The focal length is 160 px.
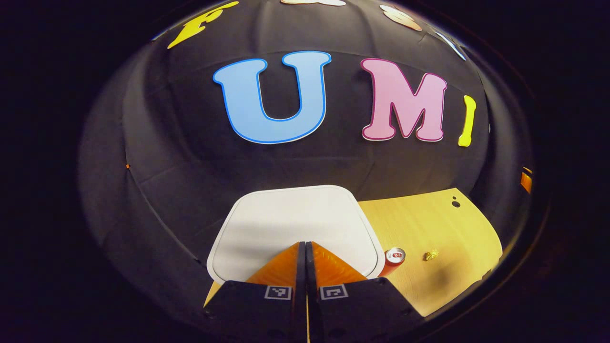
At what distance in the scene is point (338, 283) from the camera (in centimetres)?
7.2

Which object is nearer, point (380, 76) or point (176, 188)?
point (380, 76)

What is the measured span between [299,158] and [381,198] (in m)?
0.42

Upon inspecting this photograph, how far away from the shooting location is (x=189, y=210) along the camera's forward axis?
0.55 m

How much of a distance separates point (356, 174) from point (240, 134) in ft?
1.36

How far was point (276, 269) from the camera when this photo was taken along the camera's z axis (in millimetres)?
93

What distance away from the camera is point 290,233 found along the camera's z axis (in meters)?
0.18

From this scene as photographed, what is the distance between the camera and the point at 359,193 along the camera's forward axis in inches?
23.00

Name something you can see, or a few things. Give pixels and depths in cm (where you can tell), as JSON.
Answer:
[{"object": "can", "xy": [395, 257], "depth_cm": 27.4}, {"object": "paper", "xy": [431, 255]}]

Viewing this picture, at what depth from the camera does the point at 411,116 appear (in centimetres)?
37.4

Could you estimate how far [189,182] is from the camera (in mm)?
500

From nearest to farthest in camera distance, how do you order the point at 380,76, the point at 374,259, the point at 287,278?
the point at 287,278 < the point at 374,259 < the point at 380,76

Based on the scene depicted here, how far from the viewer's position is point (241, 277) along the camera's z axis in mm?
117

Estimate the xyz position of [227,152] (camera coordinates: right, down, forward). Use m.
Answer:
(-0.257, -0.087, 0.454)

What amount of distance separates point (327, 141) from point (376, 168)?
219 millimetres

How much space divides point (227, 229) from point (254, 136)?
324mm

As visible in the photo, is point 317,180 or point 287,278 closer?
point 287,278

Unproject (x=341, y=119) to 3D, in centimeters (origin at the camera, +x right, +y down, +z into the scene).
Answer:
(10.6, -18.5, 40.3)
